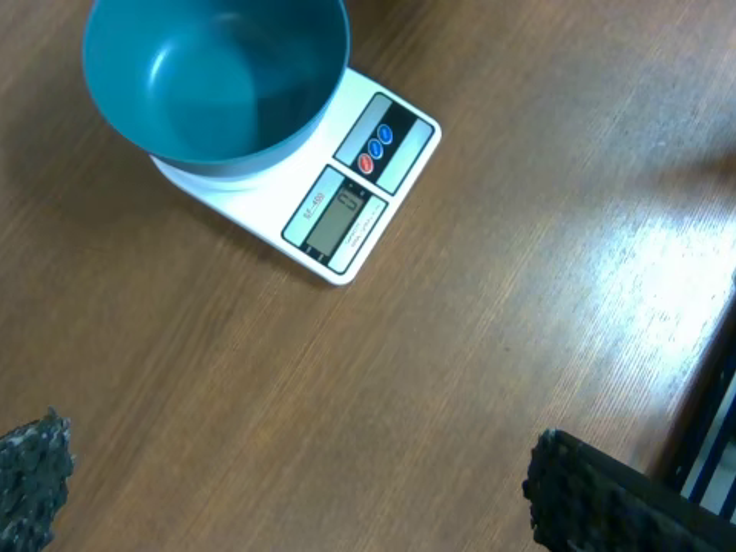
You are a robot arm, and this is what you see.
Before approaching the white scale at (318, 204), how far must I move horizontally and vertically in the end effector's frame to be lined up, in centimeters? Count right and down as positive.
0.8, 4.4
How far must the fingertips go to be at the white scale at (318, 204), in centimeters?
29.1
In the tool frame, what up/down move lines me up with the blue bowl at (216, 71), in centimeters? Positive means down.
-4.6
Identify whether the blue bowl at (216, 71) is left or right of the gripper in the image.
left
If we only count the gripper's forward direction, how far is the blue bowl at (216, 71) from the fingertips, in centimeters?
33.7
